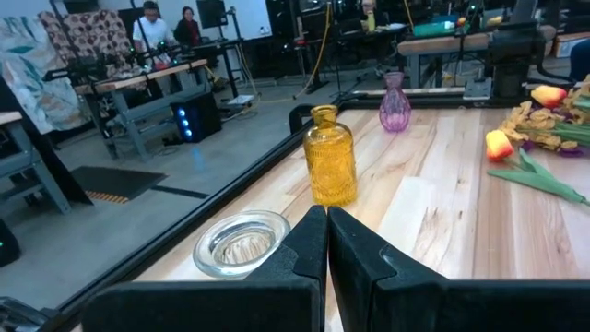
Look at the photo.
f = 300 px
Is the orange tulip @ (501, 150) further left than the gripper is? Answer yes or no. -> No.
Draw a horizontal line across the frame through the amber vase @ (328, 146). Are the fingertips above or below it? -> In the frame, the fingertips are below the amber vase @ (328, 146).
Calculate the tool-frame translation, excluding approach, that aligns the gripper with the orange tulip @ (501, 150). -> The sideways and vertical offset from the gripper's axis to the orange tulip @ (501, 150) is 27.8 centimetres right and 6.4 centimetres down.
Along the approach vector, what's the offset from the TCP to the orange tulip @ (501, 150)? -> Along the gripper's pointing direction, the orange tulip @ (501, 150) lies ahead of the fingertips by 31.0 centimetres.
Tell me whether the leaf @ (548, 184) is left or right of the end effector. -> The lateral correction needed for the leaf @ (548, 184) is to the right.
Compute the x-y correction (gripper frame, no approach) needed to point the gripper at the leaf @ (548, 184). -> Aligning the claw with the leaf @ (548, 184) in the tool frame takes 29.3 centimetres right and 8.5 centimetres down.
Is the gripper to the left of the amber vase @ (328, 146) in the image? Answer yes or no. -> Yes.
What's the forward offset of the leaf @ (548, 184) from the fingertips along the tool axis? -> Only counting the approach direction, the leaf @ (548, 184) is forward of the fingertip plane by 23.5 centimetres.
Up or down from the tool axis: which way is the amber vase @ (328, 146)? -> For pointing at the amber vase @ (328, 146), the required vertical shift in the gripper's frame is down.
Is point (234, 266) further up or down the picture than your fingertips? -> Point (234, 266) is further down in the picture.
